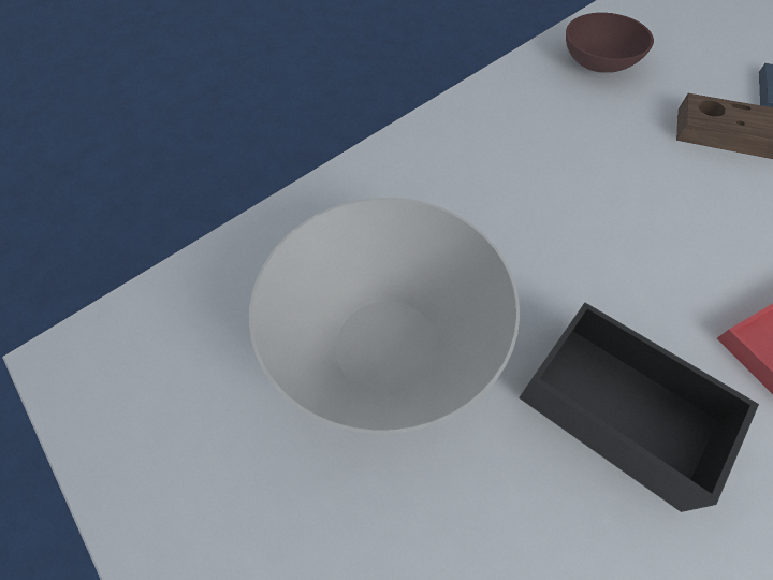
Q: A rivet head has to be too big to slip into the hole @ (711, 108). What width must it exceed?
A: 26 mm.
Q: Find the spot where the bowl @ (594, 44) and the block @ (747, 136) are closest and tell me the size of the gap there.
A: 64 mm.
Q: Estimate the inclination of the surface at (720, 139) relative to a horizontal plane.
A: 90 deg.
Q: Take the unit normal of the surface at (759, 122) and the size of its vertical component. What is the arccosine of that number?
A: 0 deg.
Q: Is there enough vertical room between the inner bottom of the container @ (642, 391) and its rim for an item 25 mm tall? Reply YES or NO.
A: YES.
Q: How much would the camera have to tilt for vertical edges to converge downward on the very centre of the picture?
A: 31 deg.
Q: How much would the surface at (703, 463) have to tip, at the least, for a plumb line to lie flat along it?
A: 1 deg.
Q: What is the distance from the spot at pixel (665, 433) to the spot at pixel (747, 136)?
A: 324 mm.
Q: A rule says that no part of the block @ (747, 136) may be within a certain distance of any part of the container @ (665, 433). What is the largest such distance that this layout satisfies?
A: 264 mm.
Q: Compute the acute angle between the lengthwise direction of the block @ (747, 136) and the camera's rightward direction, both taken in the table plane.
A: 20 deg.
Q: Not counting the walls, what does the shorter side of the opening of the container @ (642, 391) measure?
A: 68 mm.
